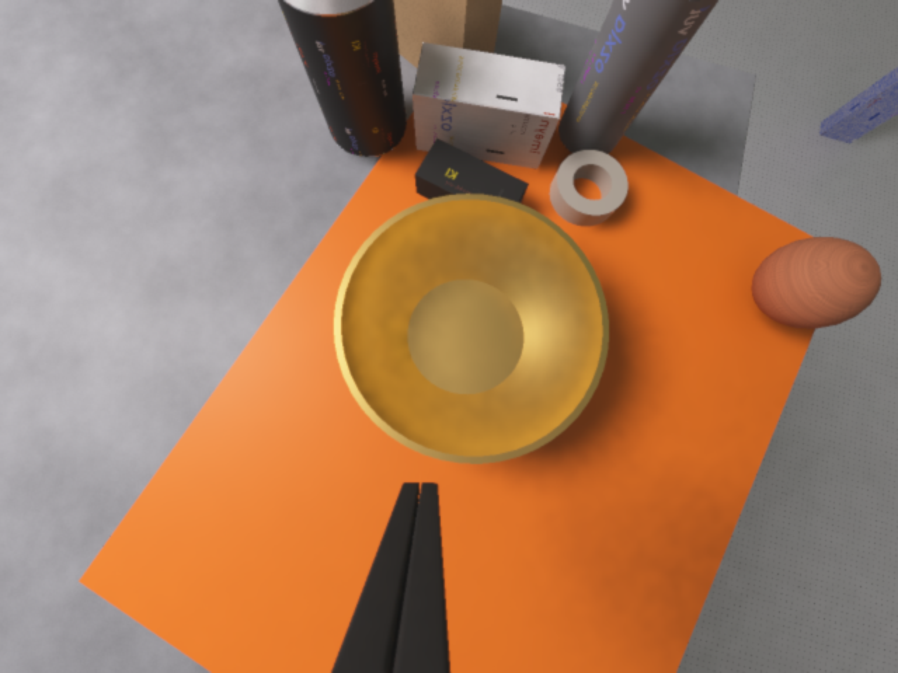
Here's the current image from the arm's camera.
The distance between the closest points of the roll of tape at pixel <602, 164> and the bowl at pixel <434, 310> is 5.8 centimeters.
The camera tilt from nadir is 10 degrees.
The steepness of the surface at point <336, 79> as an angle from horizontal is 90 degrees.
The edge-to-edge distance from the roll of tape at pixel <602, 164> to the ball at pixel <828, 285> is 11.3 centimeters.
